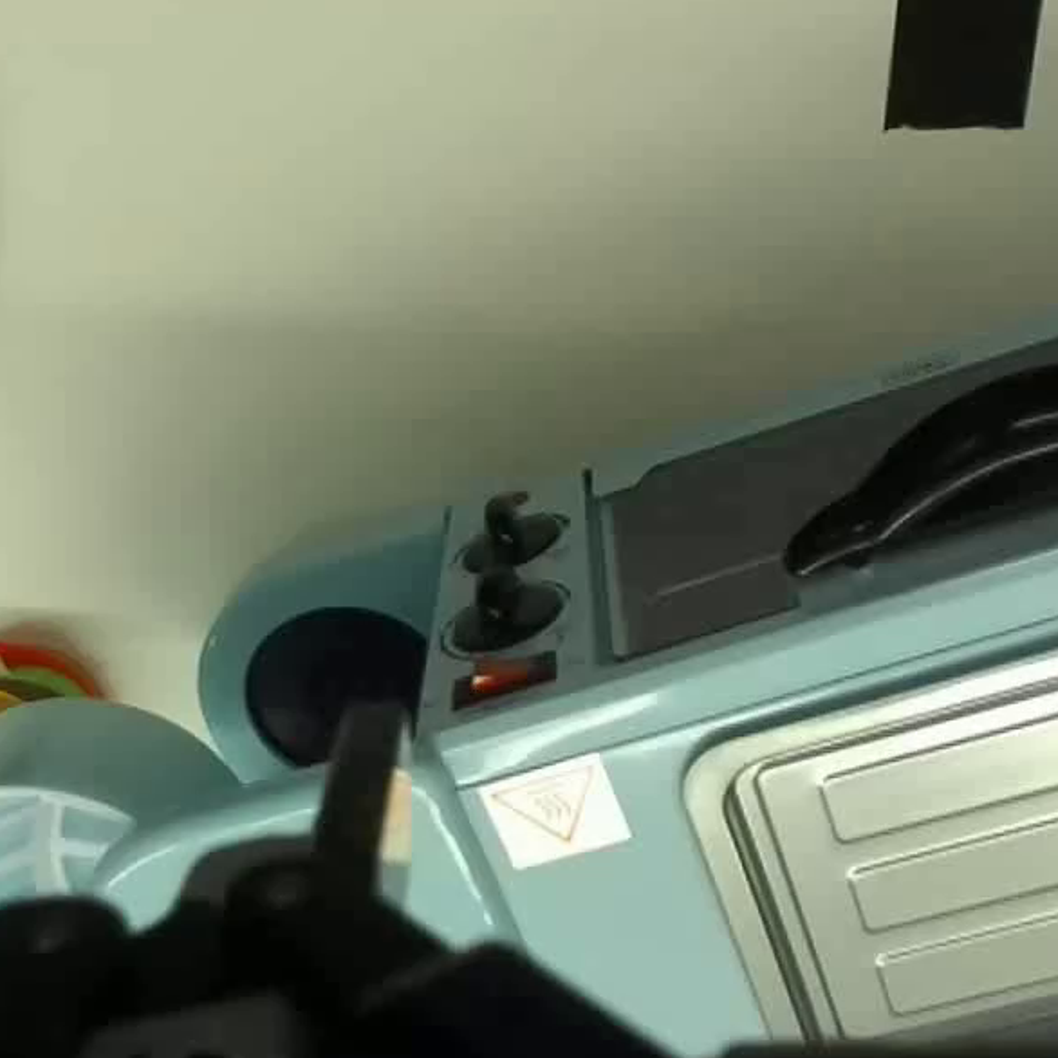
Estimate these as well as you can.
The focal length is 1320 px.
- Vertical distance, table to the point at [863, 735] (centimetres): 20
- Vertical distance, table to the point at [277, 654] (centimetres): 4
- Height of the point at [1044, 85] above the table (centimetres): 0
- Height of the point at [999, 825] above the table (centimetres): 20
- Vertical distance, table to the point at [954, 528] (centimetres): 18
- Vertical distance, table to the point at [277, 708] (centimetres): 4
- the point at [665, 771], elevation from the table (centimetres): 20
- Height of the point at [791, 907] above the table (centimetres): 20
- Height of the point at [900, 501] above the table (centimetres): 19
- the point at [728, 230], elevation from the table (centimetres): 0
